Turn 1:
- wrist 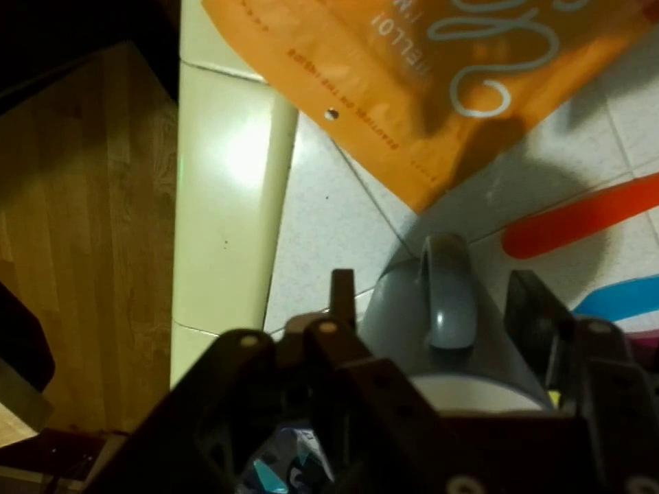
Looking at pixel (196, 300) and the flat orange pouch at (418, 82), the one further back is pixel (196, 300).
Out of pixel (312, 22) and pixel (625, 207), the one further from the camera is pixel (625, 207).
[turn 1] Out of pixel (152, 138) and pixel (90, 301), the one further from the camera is pixel (90, 301).
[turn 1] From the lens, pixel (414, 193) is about 0.243 metres away.
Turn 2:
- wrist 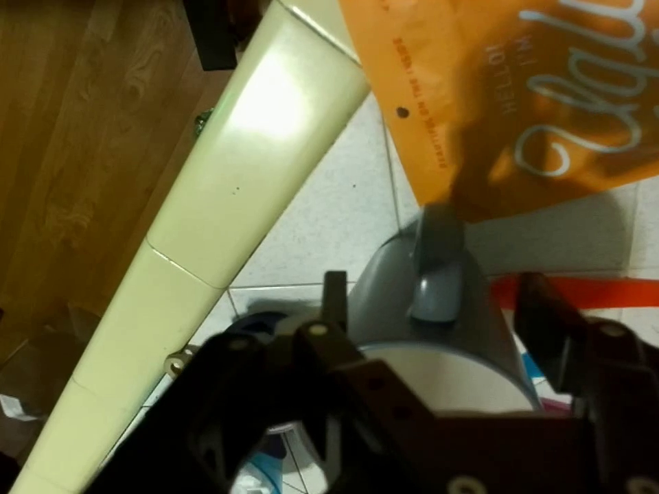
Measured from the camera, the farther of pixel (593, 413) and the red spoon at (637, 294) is the red spoon at (637, 294).
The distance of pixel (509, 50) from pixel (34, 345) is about 1.784 metres.
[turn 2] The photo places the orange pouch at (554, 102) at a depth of 0.193 metres.
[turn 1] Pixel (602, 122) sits 0.218 metres from the camera.
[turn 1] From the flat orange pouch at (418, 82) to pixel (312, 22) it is 0.048 metres.
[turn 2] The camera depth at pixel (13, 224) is 1.584 metres.
